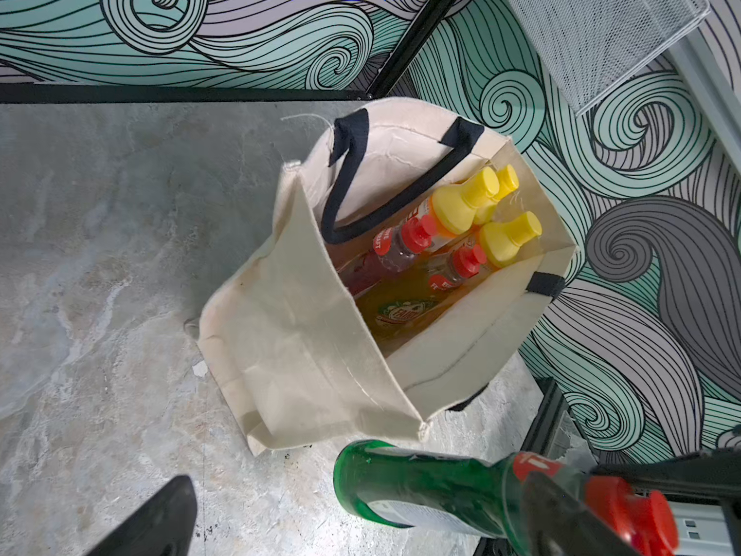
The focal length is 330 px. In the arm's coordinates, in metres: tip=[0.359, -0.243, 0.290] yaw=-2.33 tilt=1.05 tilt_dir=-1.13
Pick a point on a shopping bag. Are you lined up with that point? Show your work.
Shopping bag: at (310, 384)
Spot straight below the gripper: (195, 480)
Gap right in the image ≈ 0.038 m
Gap up in the image ≈ 0.056 m
Image right, in the arm's axes = (cos(yaw), sin(yaw)) = (cos(-2.33), sin(-2.33)) = (-0.688, -0.725)
Image up, in the arm's axes = (-sin(yaw), cos(yaw)) = (0.725, -0.688)
Move = gap right × image right + gap up × image up = 0.038 × (-0.688, -0.725) + 0.056 × (0.725, -0.688) = (0.014, -0.066) m
Target = tip + move = (0.359, -0.243) + (0.014, -0.066) = (0.373, -0.309) m
Distance to move = √(0.014² + (-0.066)²) = 0.067 m
Lined up (within 0.02 m)? 0.067 ≥ 0.02, so no
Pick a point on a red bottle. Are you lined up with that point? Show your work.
Red bottle: at (401, 242)
Spot straight below the gripper: (195, 480)
Gap right in the image ≈ 0.116 m
Gap up in the image ≈ 0.190 m
Image right, in the arm's axes = (cos(yaw), sin(yaw)) = (cos(-2.33), sin(-2.33)) = (-0.688, -0.725)
Image up, in the arm's axes = (-sin(yaw), cos(yaw)) = (0.725, -0.688)
Move = gap right × image right + gap up × image up = 0.116 × (-0.688, -0.725) + 0.190 × (0.725, -0.688) = (0.058, -0.215) m
Target = tip + move = (0.359, -0.243) + (0.058, -0.215) = (0.417, -0.458) m
Distance to move = √(0.058² + (-0.215)²) = 0.223 m
Lined up (within 0.02 m)? 0.223 ≥ 0.02, so no
